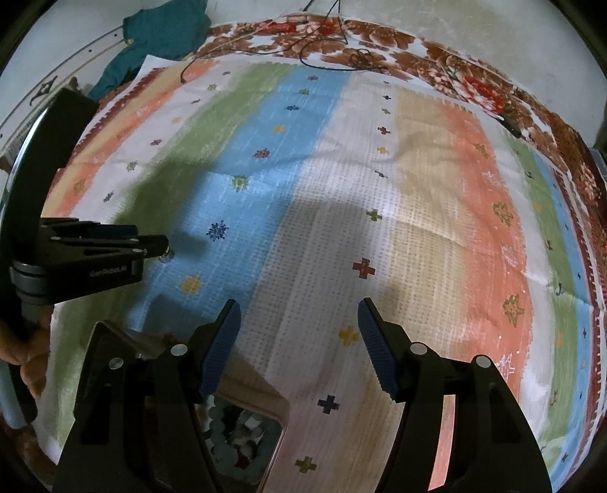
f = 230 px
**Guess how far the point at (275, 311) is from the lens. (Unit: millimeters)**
182

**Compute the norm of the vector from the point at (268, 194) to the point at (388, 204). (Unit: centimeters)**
12.3

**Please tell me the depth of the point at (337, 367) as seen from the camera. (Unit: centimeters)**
16.1

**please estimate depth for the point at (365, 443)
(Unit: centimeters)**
12.9

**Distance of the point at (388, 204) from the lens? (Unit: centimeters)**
22.6

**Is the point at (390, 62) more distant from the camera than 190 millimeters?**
yes

